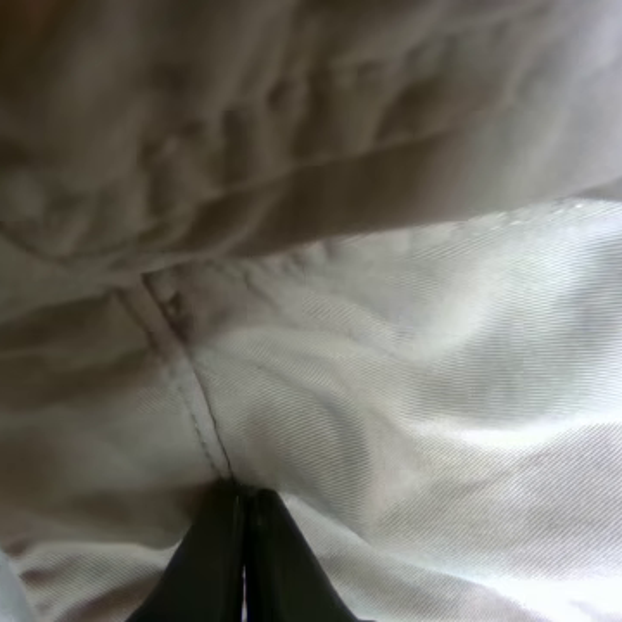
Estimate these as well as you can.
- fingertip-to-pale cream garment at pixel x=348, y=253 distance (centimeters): 4.7
